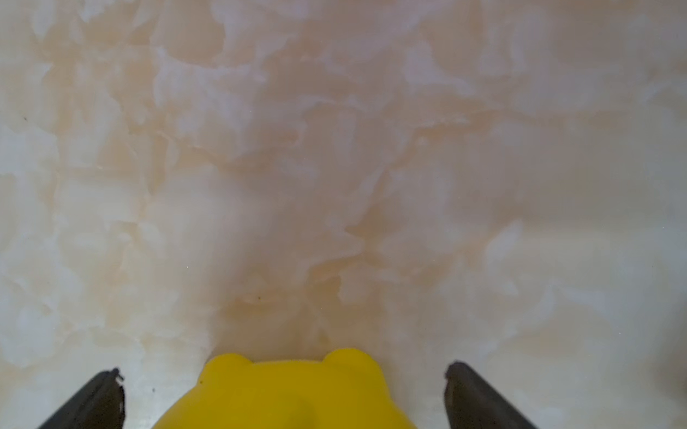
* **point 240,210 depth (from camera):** 0.136 m
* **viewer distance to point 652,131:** 0.142 m
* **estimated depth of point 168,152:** 0.132 m
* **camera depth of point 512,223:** 0.143 m
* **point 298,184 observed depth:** 0.137 m
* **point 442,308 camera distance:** 0.146 m
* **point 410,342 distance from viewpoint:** 0.147 m
